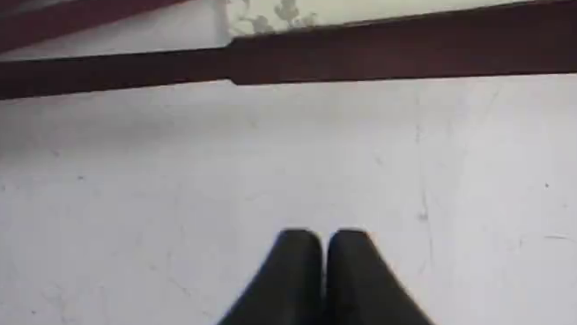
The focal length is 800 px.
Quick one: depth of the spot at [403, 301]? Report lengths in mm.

about 94 mm

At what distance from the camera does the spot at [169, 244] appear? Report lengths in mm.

about 232 mm

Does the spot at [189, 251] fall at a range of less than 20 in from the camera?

yes

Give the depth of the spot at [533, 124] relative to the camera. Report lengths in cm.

about 22.6 cm

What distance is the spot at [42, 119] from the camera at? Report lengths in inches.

about 8.9 in

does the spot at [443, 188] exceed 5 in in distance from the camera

yes

